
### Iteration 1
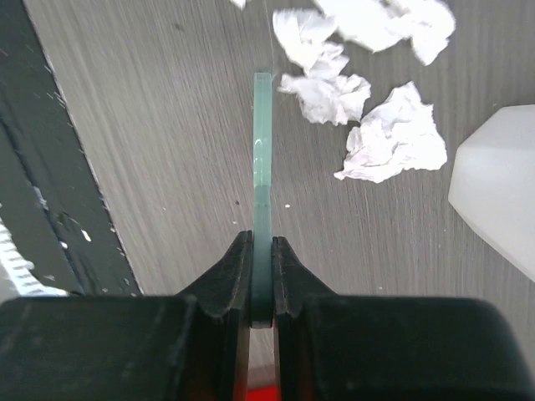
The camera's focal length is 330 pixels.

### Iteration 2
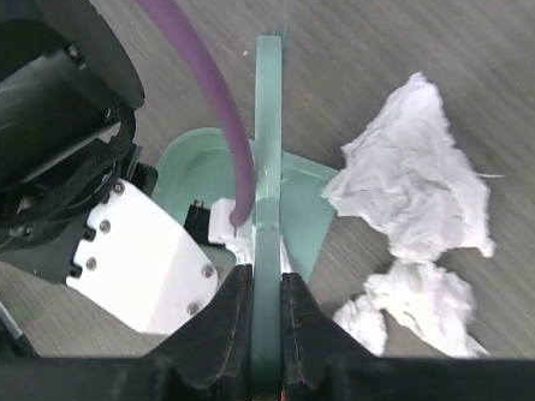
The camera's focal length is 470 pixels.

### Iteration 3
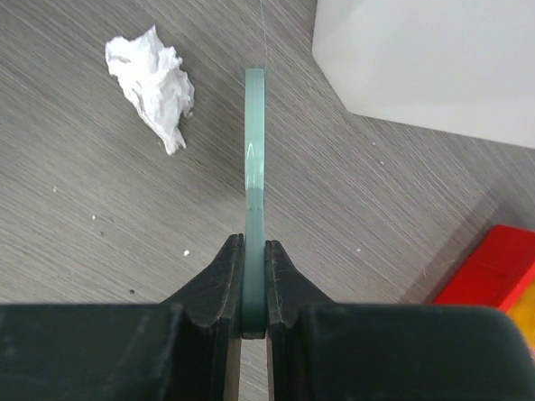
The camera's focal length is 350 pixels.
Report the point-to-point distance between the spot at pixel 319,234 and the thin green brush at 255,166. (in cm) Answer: 19.0 cm
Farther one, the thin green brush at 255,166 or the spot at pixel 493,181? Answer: the spot at pixel 493,181
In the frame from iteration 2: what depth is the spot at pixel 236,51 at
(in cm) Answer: 35.9 cm
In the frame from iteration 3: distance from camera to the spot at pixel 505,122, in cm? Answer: 17.3 cm
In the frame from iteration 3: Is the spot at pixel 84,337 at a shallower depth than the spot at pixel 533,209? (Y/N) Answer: Y
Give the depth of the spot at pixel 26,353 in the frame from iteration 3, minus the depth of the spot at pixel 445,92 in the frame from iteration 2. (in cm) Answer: -27.9 cm
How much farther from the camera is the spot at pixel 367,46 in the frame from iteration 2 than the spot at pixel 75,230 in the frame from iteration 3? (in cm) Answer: 5.4 cm
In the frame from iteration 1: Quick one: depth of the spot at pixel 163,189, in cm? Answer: 34.7 cm
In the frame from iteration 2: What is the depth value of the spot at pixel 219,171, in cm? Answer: 35.9 cm
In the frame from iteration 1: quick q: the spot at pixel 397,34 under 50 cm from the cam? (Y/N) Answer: Y
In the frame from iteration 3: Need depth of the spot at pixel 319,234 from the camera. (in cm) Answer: 34.4 cm
